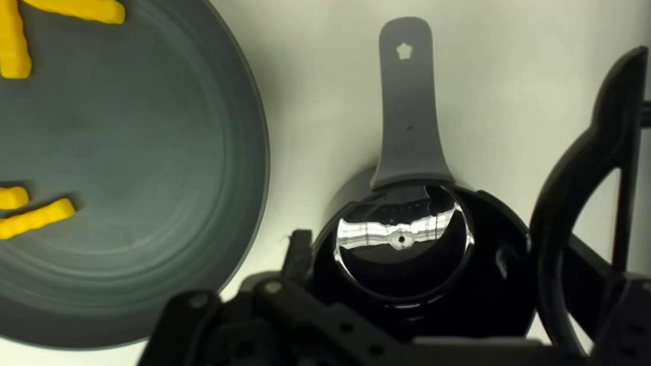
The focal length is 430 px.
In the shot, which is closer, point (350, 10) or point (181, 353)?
point (181, 353)

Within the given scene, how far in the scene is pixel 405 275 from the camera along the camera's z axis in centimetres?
28.6

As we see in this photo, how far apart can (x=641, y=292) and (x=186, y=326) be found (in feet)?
0.372

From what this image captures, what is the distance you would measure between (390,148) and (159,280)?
0.616 ft

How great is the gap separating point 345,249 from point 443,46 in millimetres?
142

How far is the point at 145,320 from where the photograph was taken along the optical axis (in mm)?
281

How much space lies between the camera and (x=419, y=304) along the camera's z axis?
0.285 m

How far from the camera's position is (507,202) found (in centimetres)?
27.8

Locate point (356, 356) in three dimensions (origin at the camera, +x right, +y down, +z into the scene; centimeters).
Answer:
(0.6, 3.4, 8.2)

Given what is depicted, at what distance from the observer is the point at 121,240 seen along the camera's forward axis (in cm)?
29.1

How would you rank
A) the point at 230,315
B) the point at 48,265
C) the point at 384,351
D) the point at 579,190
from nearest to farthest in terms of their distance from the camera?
the point at 384,351 < the point at 230,315 < the point at 579,190 < the point at 48,265

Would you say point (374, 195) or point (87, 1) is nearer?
point (374, 195)

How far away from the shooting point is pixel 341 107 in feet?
0.882

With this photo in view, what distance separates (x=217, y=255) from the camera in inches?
10.75

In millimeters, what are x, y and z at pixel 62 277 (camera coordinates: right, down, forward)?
(-177, 64, 296)

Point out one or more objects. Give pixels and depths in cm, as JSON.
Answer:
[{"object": "curved black handle", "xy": [551, 224], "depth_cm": 14.6}, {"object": "black pot", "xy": [406, 305], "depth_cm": 28.6}]

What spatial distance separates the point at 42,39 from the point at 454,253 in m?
0.286

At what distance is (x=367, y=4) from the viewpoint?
0.835ft
